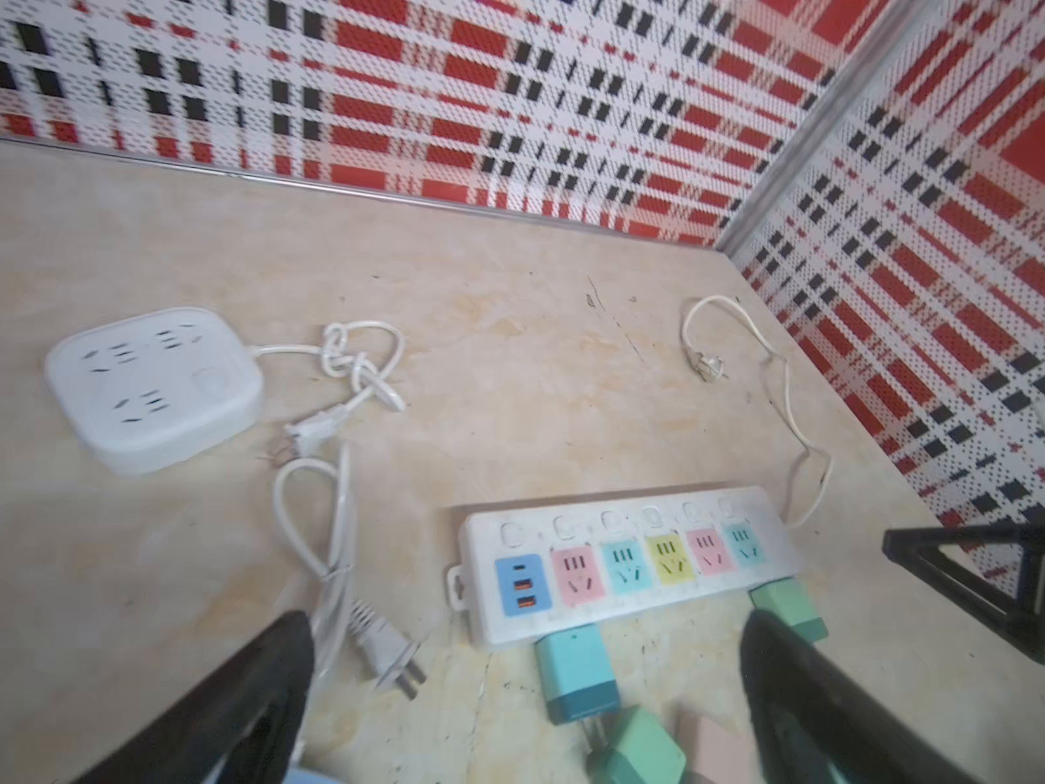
### Would a 2 cm slot accommodate the blue socket block at pixel [522, 581] widthwise?
No

### What distance separates the blue socket block at pixel [522, 581] from the camera in cm? Just the number.
29.1

### Planning a pinch grasp on the teal plug at pixel [575, 668]: how wide is it in cm? Just the number.
4.4

### Compare the long power strip at pixel [570, 564] with the mint green plug at pixel [779, 597]: which one is closer to the camera?
long power strip

### From the camera, how far is the teal plug at pixel [575, 668] in cm? Just the number.
27.1

